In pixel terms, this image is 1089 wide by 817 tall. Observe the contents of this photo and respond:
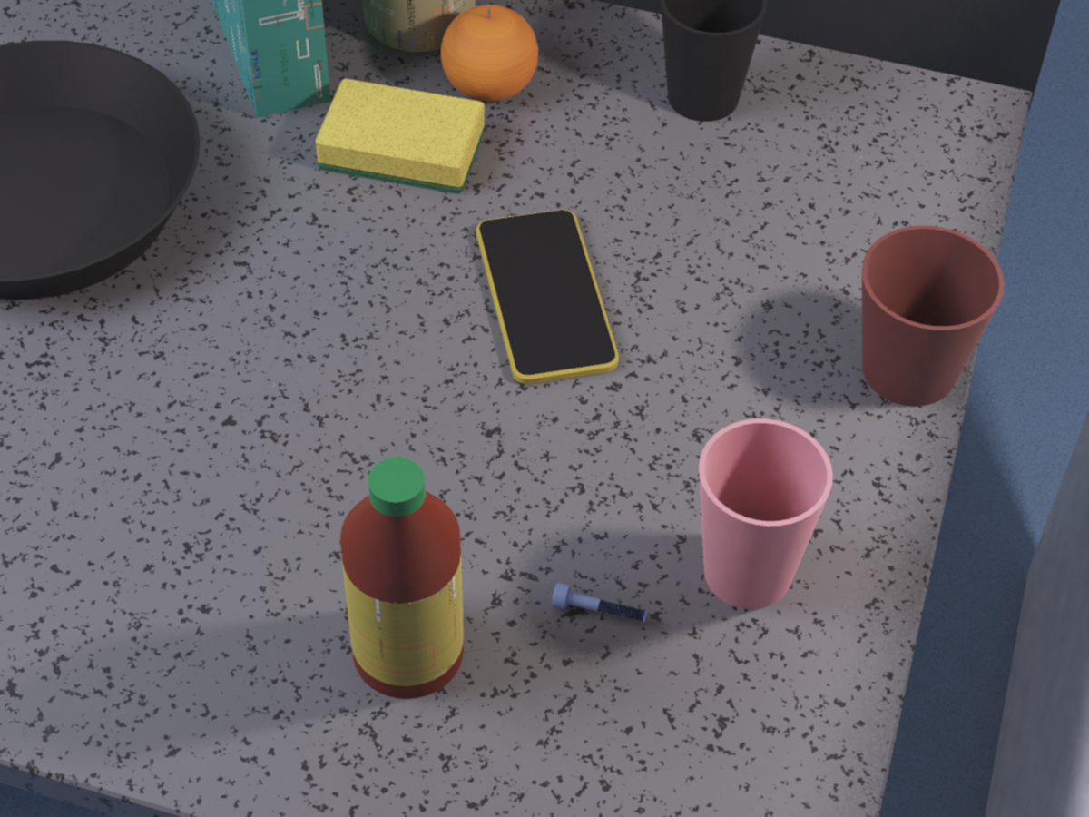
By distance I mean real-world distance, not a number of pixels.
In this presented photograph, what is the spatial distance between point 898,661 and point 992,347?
103.1 centimetres

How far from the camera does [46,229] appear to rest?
1384 millimetres

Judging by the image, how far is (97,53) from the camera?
4.735 feet

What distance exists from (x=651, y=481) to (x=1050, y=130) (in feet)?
4.225

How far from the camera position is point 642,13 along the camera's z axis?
1546mm

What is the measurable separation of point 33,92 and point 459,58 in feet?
1.044

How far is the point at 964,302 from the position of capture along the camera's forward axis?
4.250ft

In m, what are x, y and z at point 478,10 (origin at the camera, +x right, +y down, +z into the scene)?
(-0.048, -0.293, 1.446)

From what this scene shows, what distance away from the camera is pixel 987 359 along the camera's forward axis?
84.18 inches

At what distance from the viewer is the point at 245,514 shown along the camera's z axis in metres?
1.238

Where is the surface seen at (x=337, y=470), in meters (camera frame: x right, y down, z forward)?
(-0.133, 0.040, 1.261)

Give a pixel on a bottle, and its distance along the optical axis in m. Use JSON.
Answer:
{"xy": [403, 584], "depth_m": 1.064}

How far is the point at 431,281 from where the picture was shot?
136.4 cm

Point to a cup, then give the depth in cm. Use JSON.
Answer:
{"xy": [706, 57], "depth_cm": 141.0}

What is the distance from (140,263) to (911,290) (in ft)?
1.739

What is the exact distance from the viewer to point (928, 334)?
4.026 feet

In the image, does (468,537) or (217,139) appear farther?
(217,139)

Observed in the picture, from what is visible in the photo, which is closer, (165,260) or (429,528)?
(429,528)

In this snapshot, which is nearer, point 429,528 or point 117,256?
point 429,528
